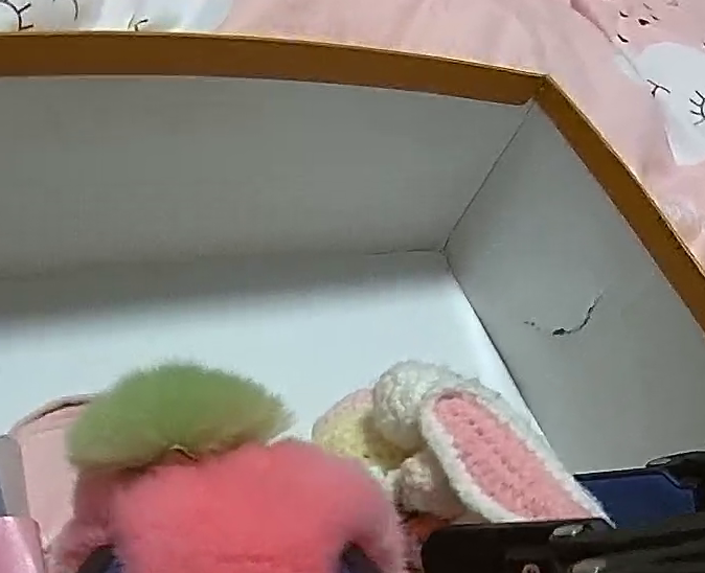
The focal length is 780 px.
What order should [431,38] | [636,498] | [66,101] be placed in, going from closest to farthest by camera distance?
[636,498]
[66,101]
[431,38]

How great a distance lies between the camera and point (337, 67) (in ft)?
0.917

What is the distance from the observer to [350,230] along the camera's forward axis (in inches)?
14.17

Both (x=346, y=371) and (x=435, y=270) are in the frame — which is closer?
(x=346, y=371)

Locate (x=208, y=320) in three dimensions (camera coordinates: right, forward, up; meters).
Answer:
(-0.058, 0.314, -0.014)

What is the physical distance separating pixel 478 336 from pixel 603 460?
0.289 feet

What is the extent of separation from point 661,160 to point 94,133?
0.388 meters

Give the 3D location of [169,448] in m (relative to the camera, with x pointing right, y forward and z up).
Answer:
(-0.036, 0.150, -0.032)

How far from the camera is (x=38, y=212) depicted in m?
0.265

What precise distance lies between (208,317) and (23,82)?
0.128m

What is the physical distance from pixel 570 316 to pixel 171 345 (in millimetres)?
172

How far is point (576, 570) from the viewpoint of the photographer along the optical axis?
147mm

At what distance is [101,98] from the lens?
24.2 cm

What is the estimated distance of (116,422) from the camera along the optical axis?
15.1 cm

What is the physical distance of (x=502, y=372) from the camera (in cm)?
36.7

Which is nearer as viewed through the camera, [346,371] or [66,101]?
[66,101]

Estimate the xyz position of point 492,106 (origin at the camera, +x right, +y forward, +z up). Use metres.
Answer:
(0.062, 0.334, 0.079)

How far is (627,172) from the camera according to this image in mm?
305

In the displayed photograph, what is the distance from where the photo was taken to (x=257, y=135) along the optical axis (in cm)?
28.7

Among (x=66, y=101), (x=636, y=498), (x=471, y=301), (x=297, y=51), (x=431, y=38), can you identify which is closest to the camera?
(x=636, y=498)

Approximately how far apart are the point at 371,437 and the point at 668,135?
437 mm

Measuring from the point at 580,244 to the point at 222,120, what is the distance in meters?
0.161

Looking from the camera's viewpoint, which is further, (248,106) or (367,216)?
(367,216)
